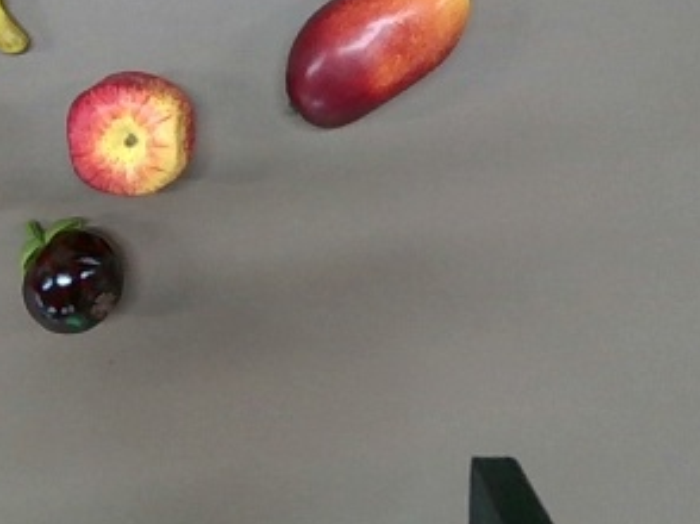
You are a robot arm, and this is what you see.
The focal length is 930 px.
**Work out how far the red-and-yellow mango-like fruit seen at <384, 34> is from the camera's viewpoint.
1: 495 millimeters 2: 120 millimeters 3: 243 millimeters 4: 1005 millimeters**
1

**Not the length, the width: how wide is the small dark fruit seen at <72, 265>?
1: 18 millimeters 2: 32 millimeters 3: 57 millimeters**
3

**Tell me if the red apple seen at <129, 125> is wider than 50 millimeters.
1: Yes 2: No**
1

**Find the distance between the small dark fruit seen at <72, 265> and the red apple seen at <129, 125>.
1: 261 millimeters 2: 156 millimeters 3: 438 millimeters 4: 93 millimeters**
4

